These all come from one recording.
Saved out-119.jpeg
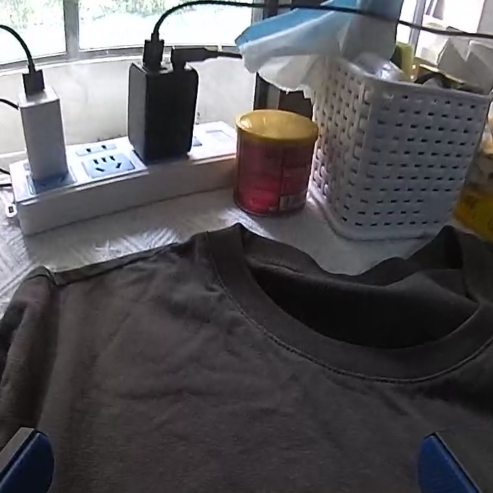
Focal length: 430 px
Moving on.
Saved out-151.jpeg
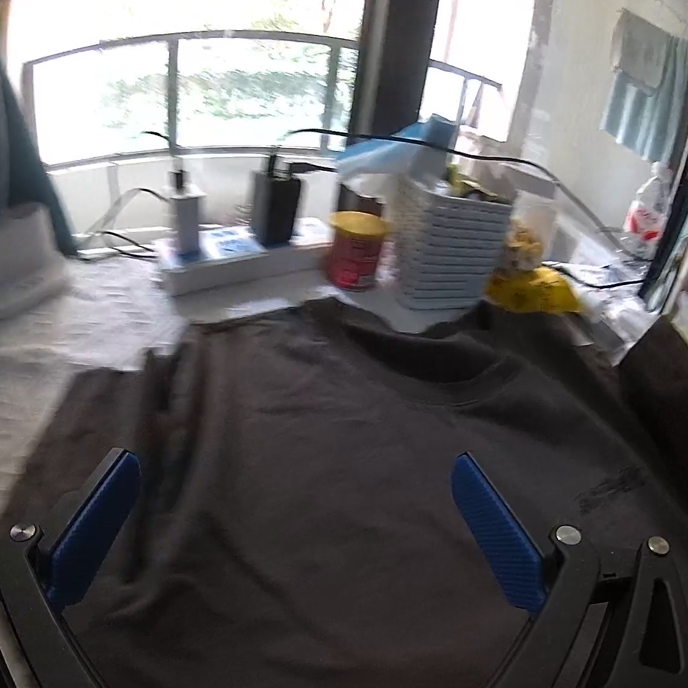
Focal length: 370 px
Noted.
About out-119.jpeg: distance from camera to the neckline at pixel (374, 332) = 0.208 metres
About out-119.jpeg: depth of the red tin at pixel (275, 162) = 0.266 metres
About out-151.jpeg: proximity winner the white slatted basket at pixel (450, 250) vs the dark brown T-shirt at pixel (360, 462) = the dark brown T-shirt
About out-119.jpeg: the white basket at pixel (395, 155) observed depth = 0.237 metres
